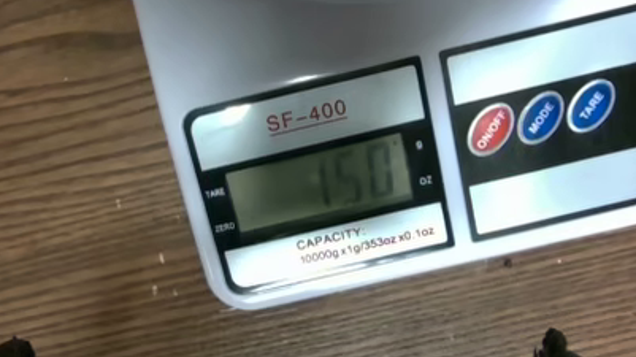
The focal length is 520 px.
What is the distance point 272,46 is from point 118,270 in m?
0.089

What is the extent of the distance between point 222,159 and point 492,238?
3.25 inches

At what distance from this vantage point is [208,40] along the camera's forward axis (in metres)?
0.142

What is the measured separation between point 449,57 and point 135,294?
4.82 inches

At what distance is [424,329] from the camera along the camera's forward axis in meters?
0.171

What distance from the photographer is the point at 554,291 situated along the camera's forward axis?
0.561ft

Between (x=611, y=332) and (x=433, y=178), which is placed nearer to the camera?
(x=433, y=178)

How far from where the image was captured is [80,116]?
164mm

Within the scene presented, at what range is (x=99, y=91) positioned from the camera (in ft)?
0.537

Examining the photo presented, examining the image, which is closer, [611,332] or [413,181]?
[413,181]

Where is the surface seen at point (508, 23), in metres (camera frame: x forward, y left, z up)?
(0.145, -0.052, 0.043)

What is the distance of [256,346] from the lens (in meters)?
0.169

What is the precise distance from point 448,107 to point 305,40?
4.4cm

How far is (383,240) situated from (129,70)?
3.80 inches

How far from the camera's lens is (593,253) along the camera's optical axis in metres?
0.171

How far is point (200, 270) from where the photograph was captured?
0.167 metres

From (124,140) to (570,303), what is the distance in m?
0.155

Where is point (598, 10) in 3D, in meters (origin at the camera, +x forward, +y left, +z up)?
(0.145, -0.077, 0.046)

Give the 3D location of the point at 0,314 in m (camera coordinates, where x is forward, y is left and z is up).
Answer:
(0.166, 0.107, -0.046)

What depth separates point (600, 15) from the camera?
0.476 ft
